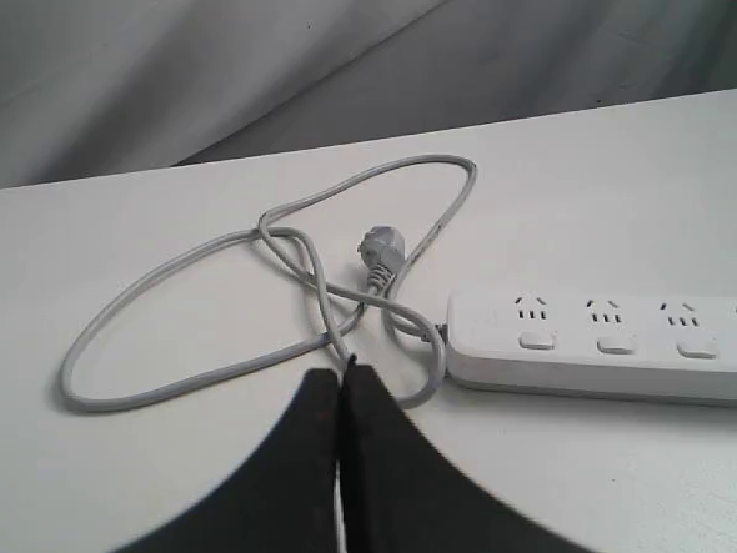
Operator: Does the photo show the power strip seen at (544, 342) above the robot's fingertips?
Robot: yes
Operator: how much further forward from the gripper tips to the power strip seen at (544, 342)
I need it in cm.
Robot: 20.5 centimeters
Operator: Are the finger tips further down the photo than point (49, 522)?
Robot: no
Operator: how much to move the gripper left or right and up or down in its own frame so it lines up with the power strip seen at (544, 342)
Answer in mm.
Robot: 114 millimeters right / 84 millimeters down
